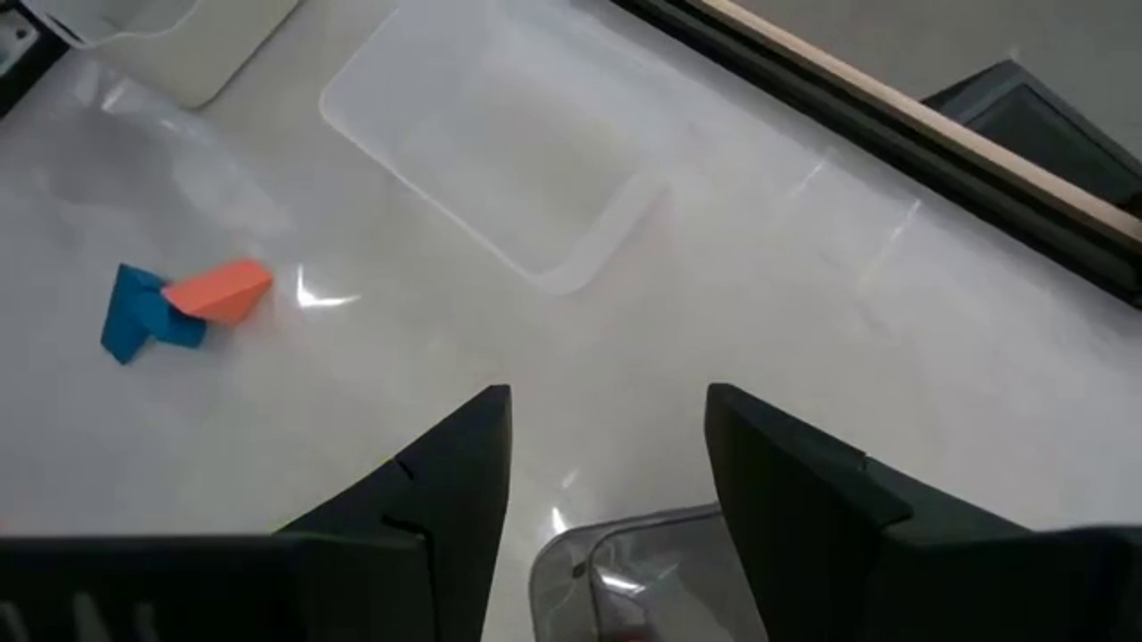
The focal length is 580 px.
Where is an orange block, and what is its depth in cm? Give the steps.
Location: (216, 295)
Opposite edges: (212, 270), (232, 324)
Size in the image = sqrt((232 - 212)**2 + (324 - 270)**2) = 58 px
Actual size ~ 3.6 cm
Distance from the camera = focal length * actual size / size in the image = 580 * 3.6 / 58 = 36.0 cm
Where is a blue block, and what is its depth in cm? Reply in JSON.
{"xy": [175, 329], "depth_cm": 36.7}
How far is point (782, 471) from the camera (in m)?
0.078
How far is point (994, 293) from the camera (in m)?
0.301
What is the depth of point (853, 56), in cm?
124.2
